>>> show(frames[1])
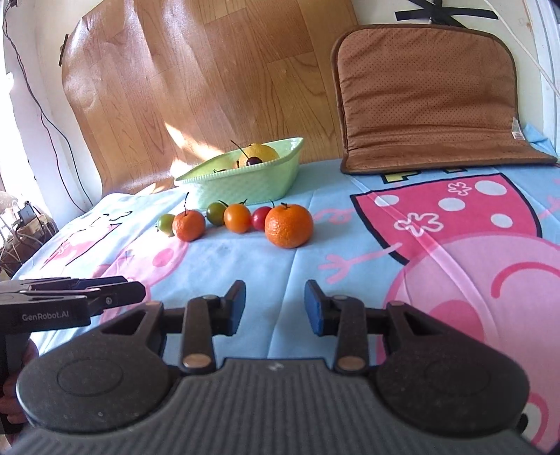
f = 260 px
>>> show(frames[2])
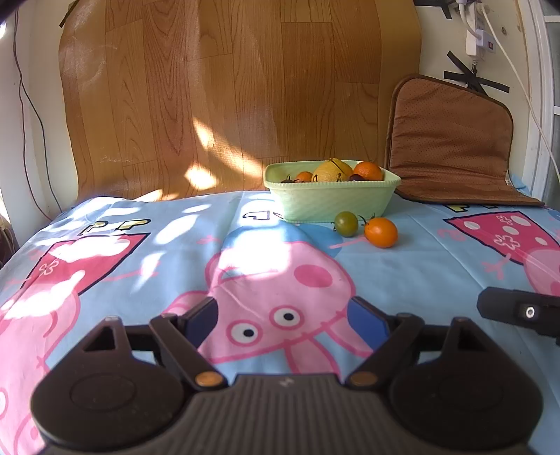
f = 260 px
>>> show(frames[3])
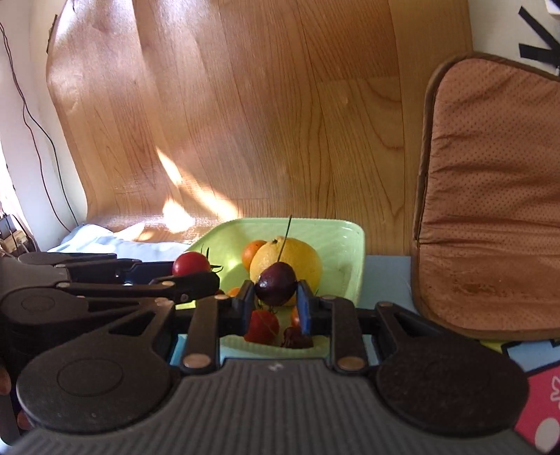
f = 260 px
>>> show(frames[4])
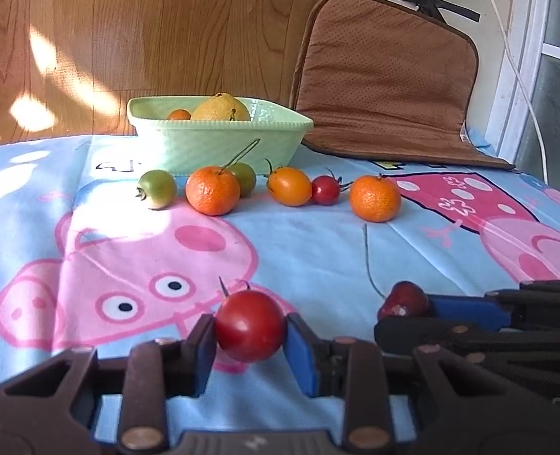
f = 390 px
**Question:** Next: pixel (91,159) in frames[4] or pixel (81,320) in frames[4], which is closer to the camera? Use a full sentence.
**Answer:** Weighing pixel (91,159) in frames[4] against pixel (81,320) in frames[4] for camera distance, the nearer is pixel (81,320) in frames[4].

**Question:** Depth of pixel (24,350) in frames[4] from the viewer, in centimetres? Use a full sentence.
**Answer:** Judging by eye, pixel (24,350) in frames[4] is 13.9 cm from the camera.

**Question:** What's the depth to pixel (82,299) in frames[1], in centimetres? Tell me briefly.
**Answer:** Pixel (82,299) in frames[1] is at a depth of 12.9 cm.

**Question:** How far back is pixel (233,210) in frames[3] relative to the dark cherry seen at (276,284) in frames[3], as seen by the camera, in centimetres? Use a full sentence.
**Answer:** The depth of pixel (233,210) in frames[3] exceeds that of the dark cherry seen at (276,284) in frames[3] by 25.5 cm.

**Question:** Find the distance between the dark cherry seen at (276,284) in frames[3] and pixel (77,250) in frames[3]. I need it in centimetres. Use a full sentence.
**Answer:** The straight-line distance between the dark cherry seen at (276,284) in frames[3] and pixel (77,250) in frames[3] is 49.7 cm.

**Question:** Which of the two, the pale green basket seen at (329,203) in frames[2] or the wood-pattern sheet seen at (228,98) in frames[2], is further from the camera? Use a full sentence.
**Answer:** Looking at the pale green basket seen at (329,203) in frames[2] and the wood-pattern sheet seen at (228,98) in frames[2], the one further back is the wood-pattern sheet.

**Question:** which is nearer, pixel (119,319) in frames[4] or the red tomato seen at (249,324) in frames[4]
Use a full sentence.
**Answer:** Of pixel (119,319) in frames[4] and the red tomato seen at (249,324) in frames[4], the shallower in depth is the red tomato seen at (249,324) in frames[4].

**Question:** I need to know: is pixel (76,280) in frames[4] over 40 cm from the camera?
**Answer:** No.

